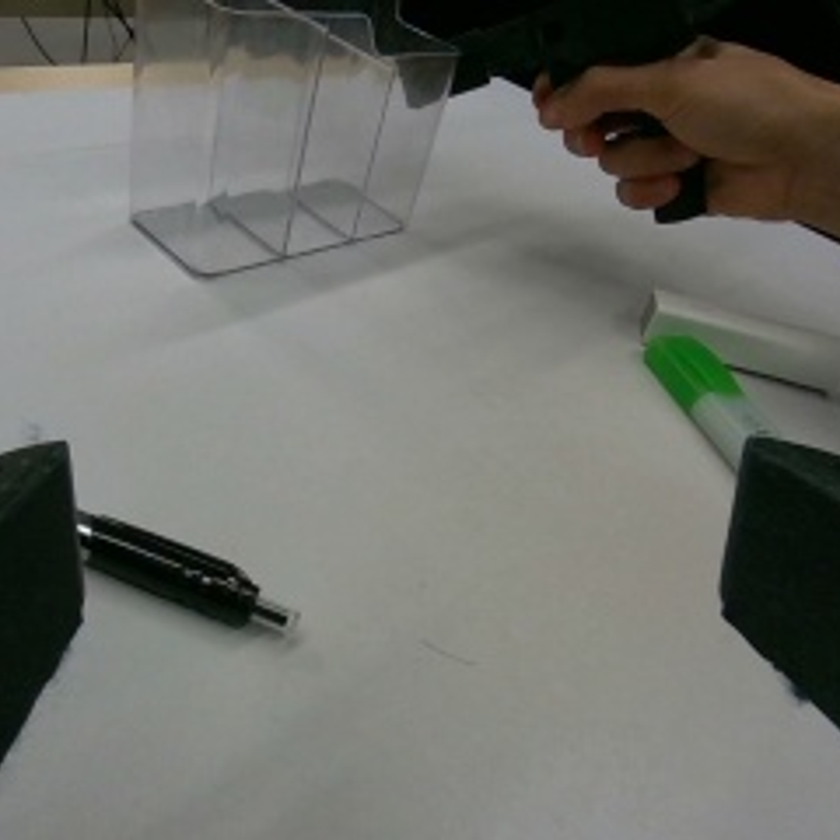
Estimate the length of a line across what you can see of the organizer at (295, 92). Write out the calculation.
True size ≈ 13.3 cm
Opposite edges: (134, 138), (432, 138)
Size in pixels = 432 - 134 = 298 px
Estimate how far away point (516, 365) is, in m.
0.308
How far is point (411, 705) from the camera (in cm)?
18.3
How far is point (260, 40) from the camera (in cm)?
25.2
